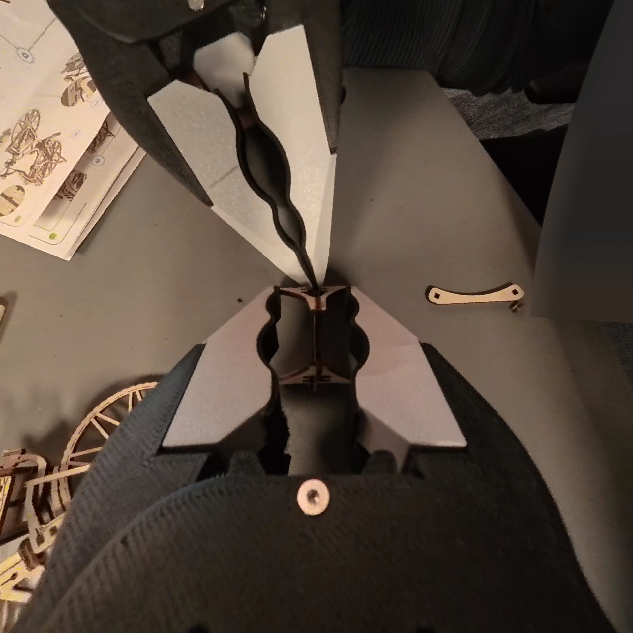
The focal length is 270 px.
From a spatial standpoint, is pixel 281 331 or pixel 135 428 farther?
pixel 281 331

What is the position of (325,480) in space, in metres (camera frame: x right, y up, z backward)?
(0.002, -0.033, -0.053)

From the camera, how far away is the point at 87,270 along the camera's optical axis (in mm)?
158

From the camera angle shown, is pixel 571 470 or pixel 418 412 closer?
pixel 418 412

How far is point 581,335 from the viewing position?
15.9 centimetres

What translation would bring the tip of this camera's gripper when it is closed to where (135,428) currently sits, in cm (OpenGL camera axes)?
(-4.5, -4.3, 8.6)

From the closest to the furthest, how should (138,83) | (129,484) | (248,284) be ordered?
(129,484)
(138,83)
(248,284)

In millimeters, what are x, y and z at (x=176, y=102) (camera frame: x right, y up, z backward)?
(-52, 80, -99)

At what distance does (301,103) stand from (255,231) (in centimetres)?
5.3

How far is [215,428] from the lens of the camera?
2.60 inches

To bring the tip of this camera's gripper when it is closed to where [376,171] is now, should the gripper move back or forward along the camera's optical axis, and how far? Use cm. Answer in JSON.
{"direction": "forward", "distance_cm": 2.6}

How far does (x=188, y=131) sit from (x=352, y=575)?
0.459 feet

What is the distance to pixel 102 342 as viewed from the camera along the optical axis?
0.150 m

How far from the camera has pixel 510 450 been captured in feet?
0.204

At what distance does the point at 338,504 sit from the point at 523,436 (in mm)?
149

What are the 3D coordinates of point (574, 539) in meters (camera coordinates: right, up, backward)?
(0.132, -0.114, -0.136)

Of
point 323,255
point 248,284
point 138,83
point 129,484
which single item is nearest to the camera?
point 129,484

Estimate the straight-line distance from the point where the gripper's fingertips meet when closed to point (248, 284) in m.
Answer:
0.042

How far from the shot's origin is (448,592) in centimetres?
4.0

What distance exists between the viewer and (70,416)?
14.1cm

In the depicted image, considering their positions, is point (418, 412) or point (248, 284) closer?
point (418, 412)

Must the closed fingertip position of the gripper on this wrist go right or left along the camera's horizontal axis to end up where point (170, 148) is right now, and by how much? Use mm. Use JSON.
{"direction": "left", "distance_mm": 58}

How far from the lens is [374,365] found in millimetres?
85

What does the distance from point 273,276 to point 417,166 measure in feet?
0.407

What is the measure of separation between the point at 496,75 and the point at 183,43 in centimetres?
24.5

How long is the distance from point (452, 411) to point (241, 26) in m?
0.146

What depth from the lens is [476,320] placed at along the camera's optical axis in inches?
6.26
